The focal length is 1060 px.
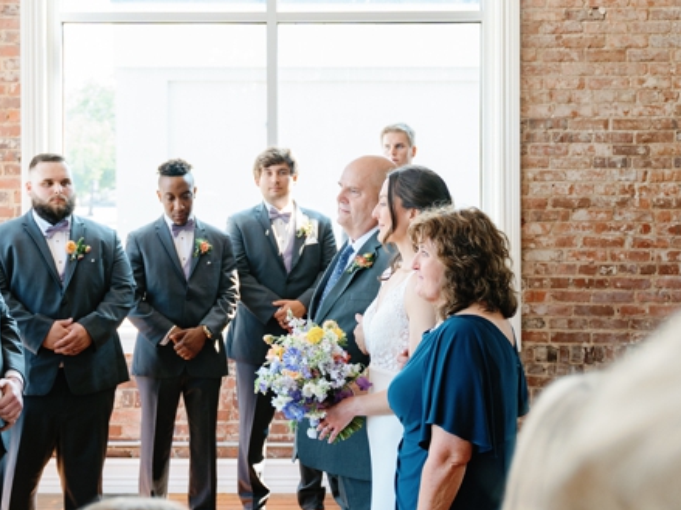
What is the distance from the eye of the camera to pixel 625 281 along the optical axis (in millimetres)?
5811

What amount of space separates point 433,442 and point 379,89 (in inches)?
144

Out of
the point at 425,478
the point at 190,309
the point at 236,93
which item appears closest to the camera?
the point at 425,478

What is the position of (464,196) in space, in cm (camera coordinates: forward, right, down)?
(602, 70, -34)

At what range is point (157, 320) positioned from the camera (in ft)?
16.2

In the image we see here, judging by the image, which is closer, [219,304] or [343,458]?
[343,458]

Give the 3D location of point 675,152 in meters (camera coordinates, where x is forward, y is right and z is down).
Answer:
(5.75, 1.79, -0.56)

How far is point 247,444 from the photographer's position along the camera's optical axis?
5.32 metres

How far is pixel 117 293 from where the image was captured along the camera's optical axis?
4653 mm

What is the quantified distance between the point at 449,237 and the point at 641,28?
3551 mm

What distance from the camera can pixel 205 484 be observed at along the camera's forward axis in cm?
500

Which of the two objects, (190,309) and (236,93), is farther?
(236,93)

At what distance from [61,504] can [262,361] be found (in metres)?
1.40

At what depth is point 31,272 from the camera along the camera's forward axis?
14.7 feet

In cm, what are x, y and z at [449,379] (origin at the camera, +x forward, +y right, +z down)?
(253, 25, 29)

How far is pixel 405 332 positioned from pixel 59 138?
3320 millimetres

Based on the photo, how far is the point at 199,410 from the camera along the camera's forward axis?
5.05 m

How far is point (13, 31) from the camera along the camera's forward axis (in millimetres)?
5506

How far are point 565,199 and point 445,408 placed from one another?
346 cm

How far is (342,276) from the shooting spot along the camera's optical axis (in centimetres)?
393

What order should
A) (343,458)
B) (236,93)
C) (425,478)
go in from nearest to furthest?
(425,478), (343,458), (236,93)

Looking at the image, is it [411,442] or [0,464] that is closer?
[411,442]

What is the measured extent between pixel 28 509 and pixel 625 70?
3703 millimetres
